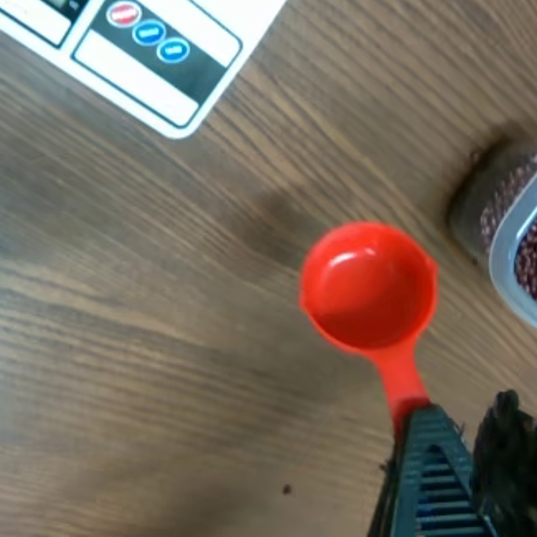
For alignment with the white scale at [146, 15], is a left correction of the hand required? yes
Must the end effector translate rightward to align with the TARE button at [174, 48]? no
How far up or down in the gripper frame must the TCP shift to be aligned with the white scale? No need to be exact. up by 6 centimeters
